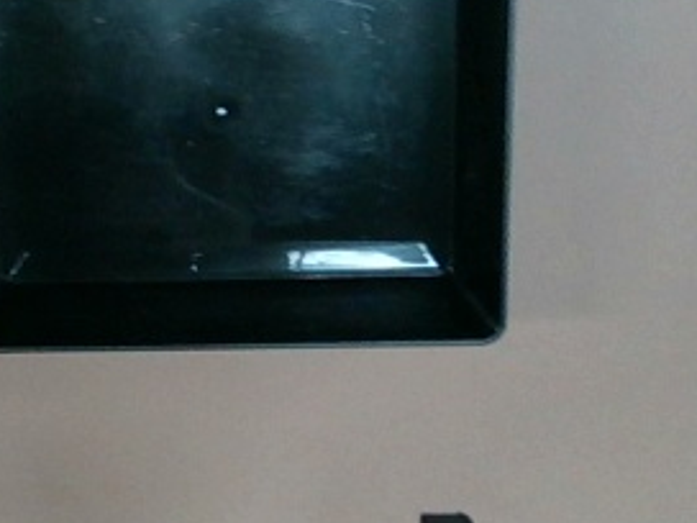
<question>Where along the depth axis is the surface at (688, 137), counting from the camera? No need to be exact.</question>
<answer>Its depth is about 67 cm.</answer>
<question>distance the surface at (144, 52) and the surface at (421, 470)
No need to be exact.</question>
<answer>I'd say 34 cm.</answer>
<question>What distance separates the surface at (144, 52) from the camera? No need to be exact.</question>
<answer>That's 61 cm.</answer>
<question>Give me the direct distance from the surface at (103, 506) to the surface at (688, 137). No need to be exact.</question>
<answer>Roughly 47 cm.</answer>
